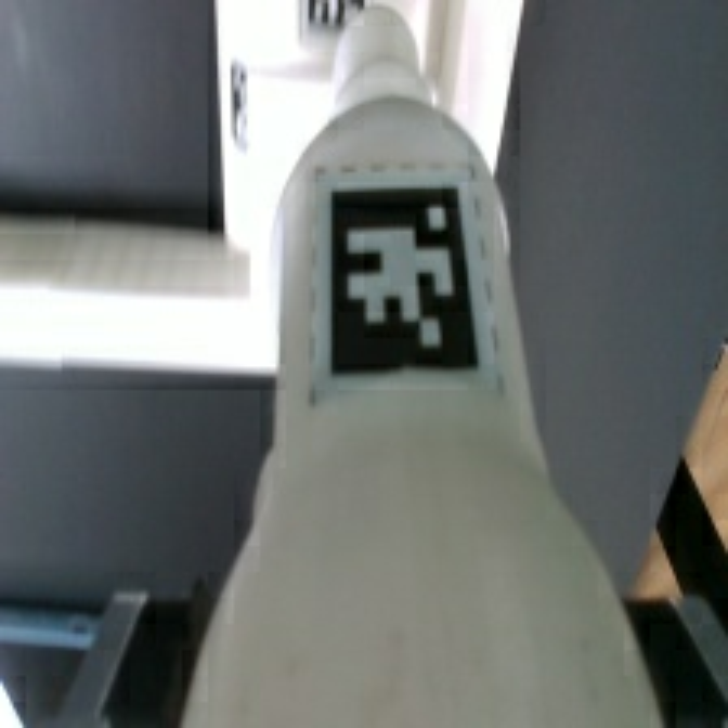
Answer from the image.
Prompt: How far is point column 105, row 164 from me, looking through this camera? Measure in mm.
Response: 215 millimetres

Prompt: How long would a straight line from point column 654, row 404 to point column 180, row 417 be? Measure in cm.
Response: 26.7 centimetres

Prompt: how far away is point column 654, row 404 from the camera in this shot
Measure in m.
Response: 0.299 metres

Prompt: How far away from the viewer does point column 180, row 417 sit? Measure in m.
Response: 0.272 metres

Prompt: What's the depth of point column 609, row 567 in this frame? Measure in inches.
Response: 13.9 inches

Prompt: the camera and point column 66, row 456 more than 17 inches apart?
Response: nope

